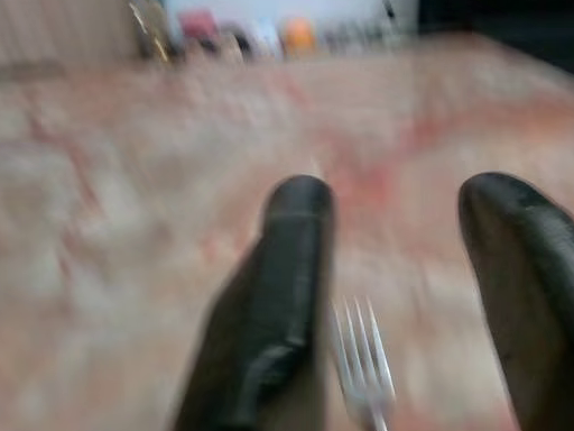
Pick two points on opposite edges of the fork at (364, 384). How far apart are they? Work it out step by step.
True span ≈ 2.6 cm
Edges: (341, 390), (391, 379)
Span in pixels = sqrt((391 - 341)^2 + (390 - 379)^2) = 51 px
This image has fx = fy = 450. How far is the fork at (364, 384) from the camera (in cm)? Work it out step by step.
Depth = focal length * true span / span in pixels = 450 * 2.6 / 51 = 22.9 cm
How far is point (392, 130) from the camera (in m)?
0.524
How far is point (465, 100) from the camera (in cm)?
62.2
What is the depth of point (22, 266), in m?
0.316
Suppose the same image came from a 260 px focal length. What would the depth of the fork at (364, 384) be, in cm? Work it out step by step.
Depth = focal length * true span / span in pixels = 260 * 2.6 / 51 = 13.3 cm
